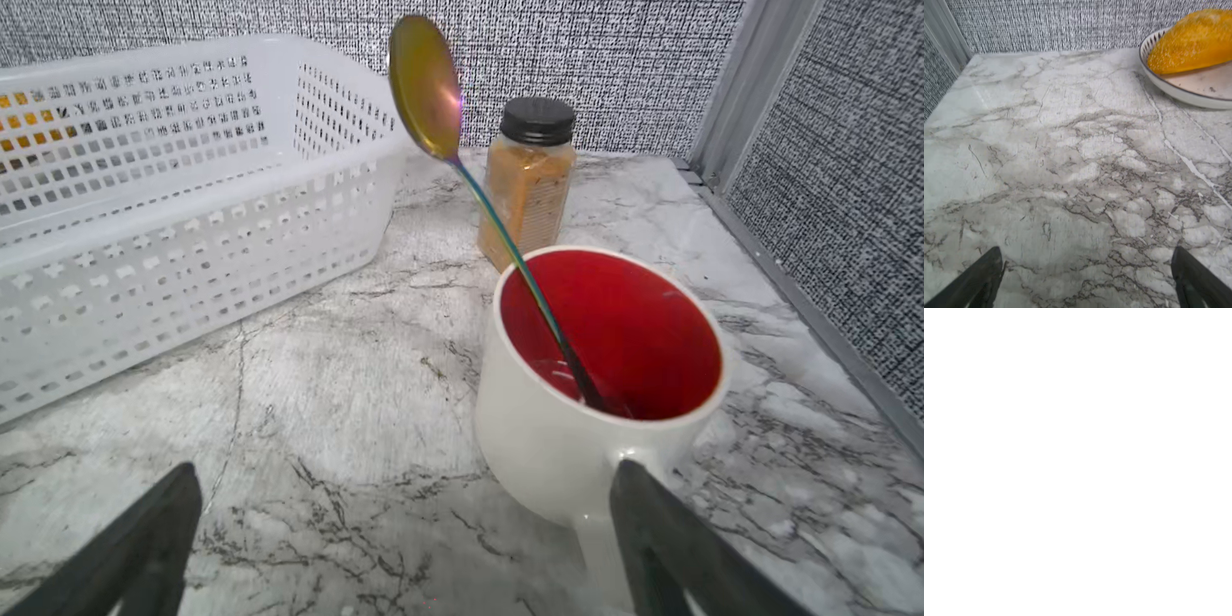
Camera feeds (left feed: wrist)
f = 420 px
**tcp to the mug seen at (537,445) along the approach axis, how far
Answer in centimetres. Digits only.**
4.5

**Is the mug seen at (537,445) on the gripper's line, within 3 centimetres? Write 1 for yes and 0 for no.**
0

